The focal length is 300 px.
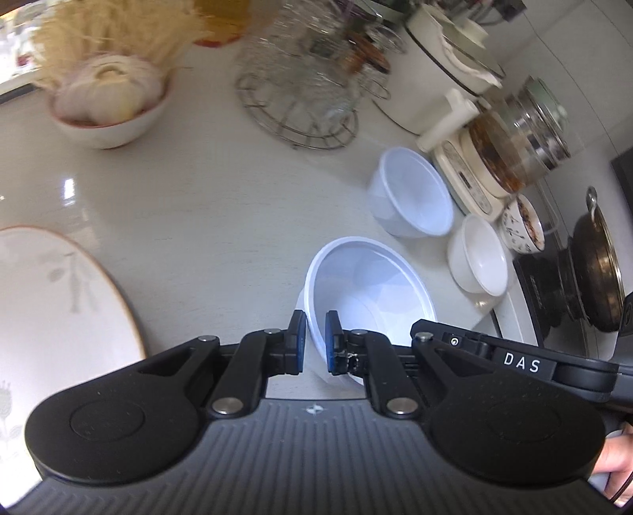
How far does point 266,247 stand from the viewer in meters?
0.264

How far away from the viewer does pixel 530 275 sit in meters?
0.504

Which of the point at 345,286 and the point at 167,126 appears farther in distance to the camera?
the point at 167,126

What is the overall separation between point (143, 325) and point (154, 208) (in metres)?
0.098

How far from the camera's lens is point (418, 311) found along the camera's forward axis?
0.220 m

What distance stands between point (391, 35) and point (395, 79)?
106 millimetres

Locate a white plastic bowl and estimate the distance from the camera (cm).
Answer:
(368, 289), 23.5 cm

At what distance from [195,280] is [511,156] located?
48.1cm

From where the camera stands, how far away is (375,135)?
40.5 centimetres

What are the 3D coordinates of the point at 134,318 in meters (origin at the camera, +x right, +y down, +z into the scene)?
(-0.136, 0.053, 0.189)

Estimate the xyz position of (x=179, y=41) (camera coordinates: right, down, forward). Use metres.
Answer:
(-0.118, -0.177, 0.189)

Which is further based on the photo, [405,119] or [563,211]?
[563,211]

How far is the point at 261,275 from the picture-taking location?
252mm

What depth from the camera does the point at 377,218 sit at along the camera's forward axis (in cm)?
33.8

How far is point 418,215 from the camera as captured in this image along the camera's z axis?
0.376 metres

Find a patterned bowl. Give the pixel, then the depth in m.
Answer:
[522, 224], 0.436 m

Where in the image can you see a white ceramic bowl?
[481,256]

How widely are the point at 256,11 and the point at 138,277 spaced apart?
385mm

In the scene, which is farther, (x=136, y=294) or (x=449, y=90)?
(x=449, y=90)

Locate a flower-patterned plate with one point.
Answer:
(52, 309)

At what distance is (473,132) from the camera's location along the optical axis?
0.440 meters

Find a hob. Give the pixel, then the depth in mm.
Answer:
(548, 294), 541 mm
